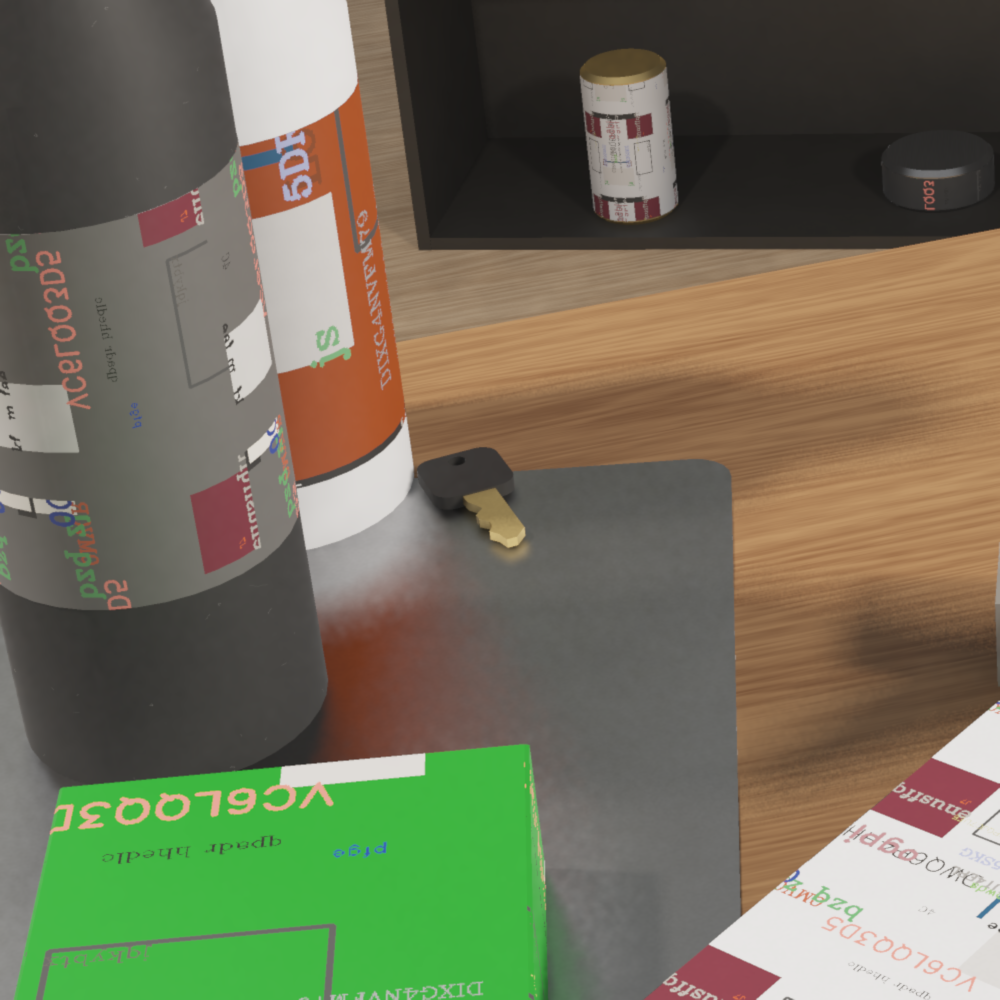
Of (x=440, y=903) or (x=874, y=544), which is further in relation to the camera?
(x=874, y=544)

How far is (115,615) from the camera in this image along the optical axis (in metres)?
0.536

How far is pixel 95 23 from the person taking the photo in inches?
19.21

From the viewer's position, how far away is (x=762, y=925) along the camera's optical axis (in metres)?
0.446

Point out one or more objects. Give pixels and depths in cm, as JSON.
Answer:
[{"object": "key", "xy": [474, 489], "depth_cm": 63.5}]

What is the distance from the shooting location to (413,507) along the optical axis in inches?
25.11

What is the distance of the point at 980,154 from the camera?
224.0 centimetres

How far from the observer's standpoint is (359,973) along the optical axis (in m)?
0.457

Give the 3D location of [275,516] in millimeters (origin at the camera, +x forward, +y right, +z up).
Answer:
(546, -42, -3)

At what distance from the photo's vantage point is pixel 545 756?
0.550m

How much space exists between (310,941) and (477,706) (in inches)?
4.31

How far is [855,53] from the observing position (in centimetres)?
235.5

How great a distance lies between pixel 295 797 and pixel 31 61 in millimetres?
130

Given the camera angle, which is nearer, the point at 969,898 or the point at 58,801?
the point at 969,898

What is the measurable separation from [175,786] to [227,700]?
0.147ft

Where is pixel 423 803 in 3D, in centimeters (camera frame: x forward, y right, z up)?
(49.4, -1.3, -5.1)

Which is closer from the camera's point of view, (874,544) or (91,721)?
(91,721)

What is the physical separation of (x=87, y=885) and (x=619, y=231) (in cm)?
181.8
